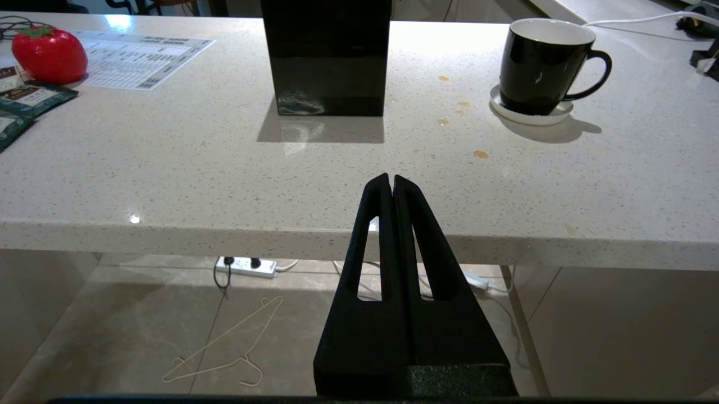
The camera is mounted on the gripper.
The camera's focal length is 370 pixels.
Nearer to camera: pixel (x=186, y=63), or pixel (x=691, y=40)?
pixel (x=186, y=63)

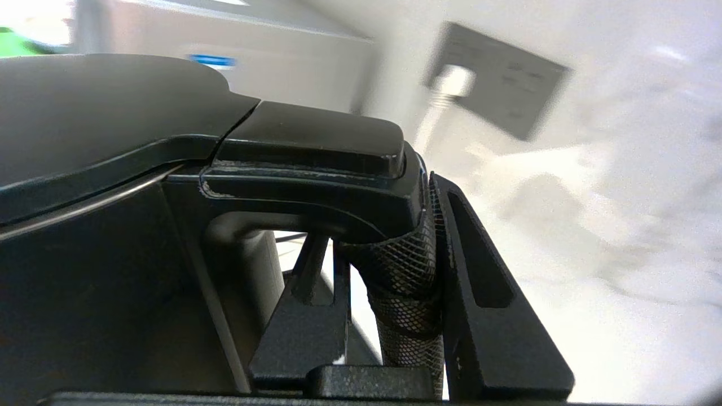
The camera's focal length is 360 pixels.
Nearer to camera: pixel (x=568, y=62), or pixel (x=358, y=53)?
pixel (x=568, y=62)

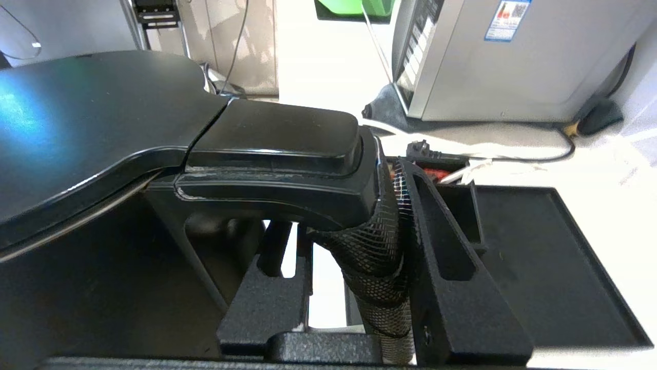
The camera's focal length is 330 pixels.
Nearer to camera: pixel (x=219, y=208), or pixel (x=498, y=73)?
pixel (x=219, y=208)

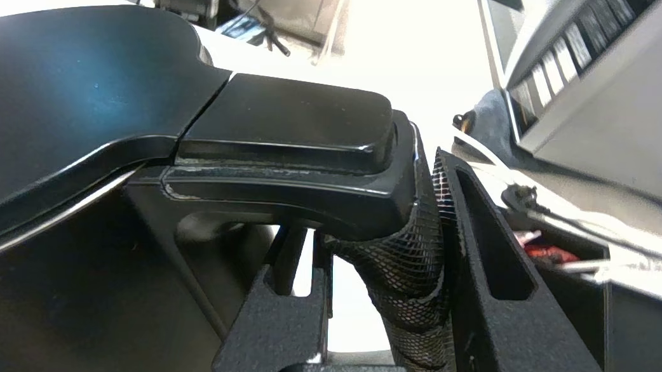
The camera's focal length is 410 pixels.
Nearer to camera: pixel (x=615, y=302), or pixel (x=361, y=218)?
pixel (x=361, y=218)

